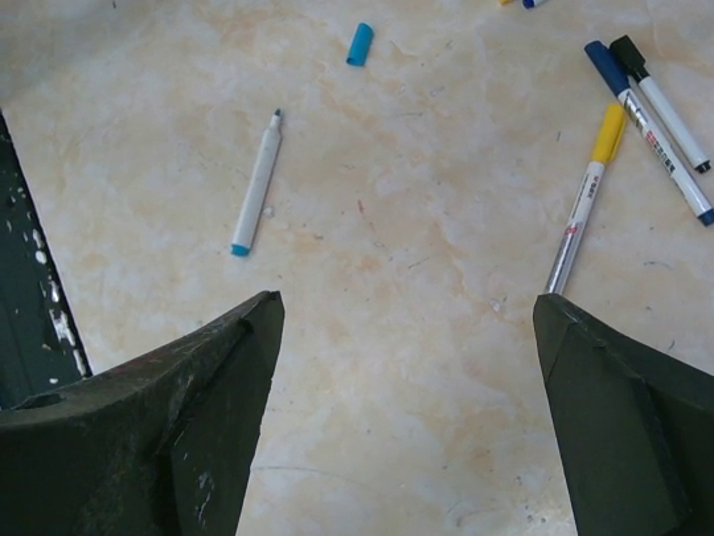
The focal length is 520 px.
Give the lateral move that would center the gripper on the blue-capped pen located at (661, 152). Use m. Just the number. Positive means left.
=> -0.153
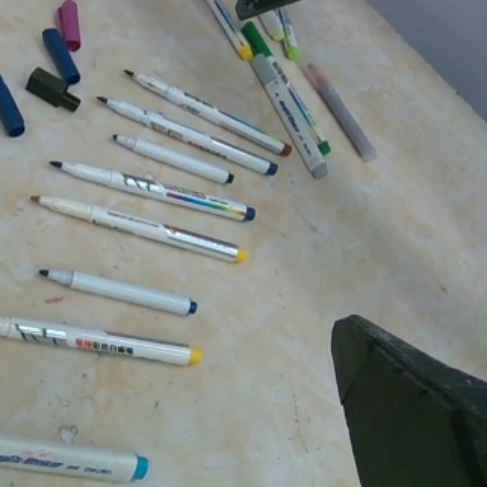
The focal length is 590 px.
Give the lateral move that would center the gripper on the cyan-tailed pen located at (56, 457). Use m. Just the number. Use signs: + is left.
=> +0.043
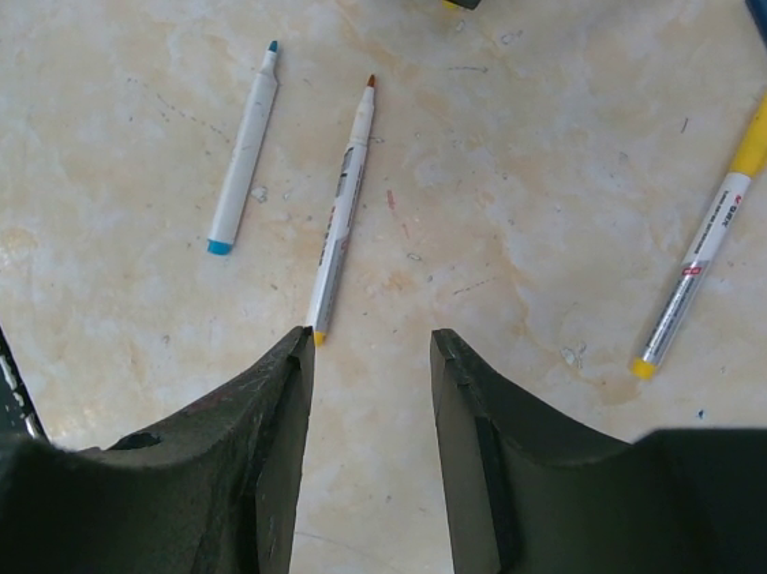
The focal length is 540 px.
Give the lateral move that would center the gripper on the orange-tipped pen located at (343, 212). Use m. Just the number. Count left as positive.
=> +0.017
